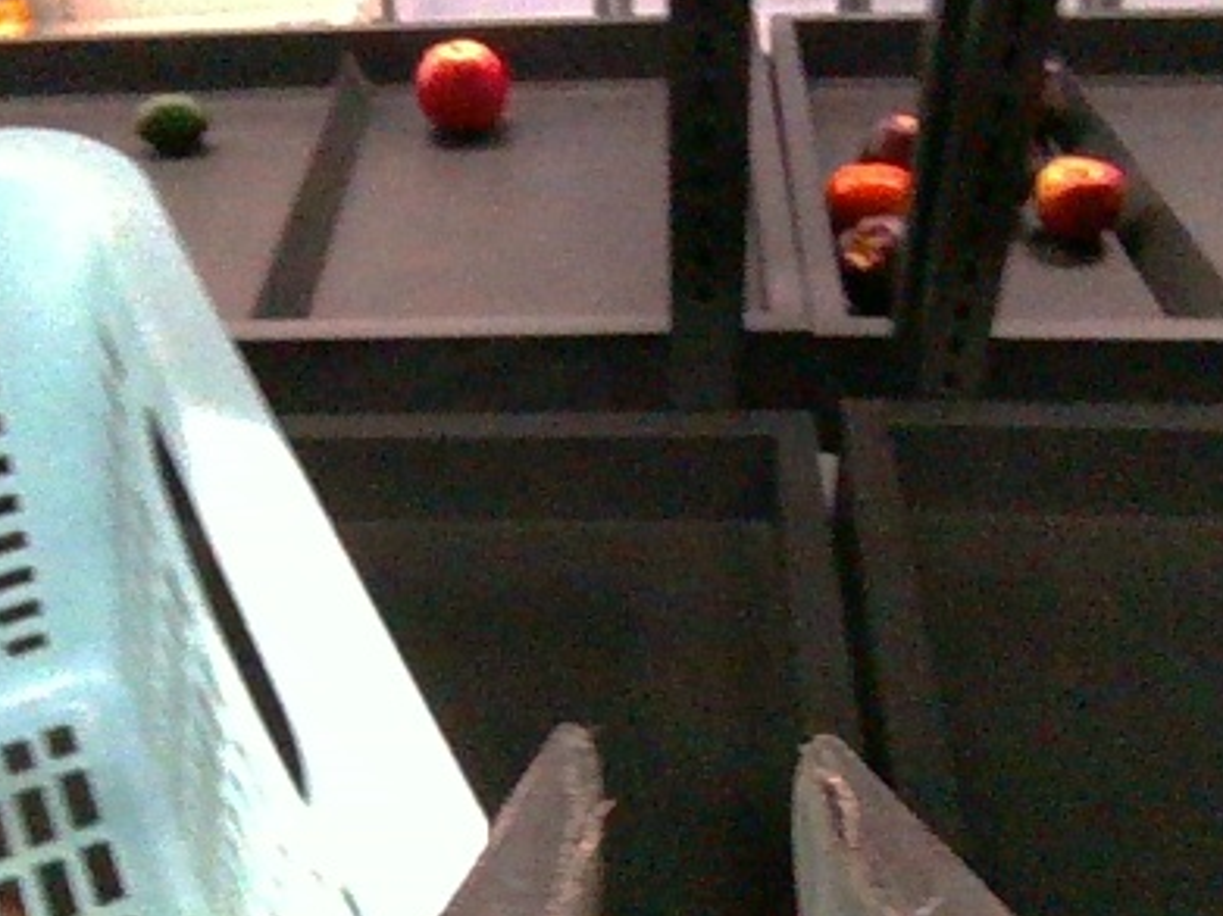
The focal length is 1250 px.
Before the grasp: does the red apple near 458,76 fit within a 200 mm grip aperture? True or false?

True

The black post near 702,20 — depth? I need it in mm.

Approximately 691 mm

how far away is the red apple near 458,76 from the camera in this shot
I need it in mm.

Approximately 1279 mm

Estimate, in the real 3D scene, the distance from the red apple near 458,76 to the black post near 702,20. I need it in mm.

Approximately 642 mm

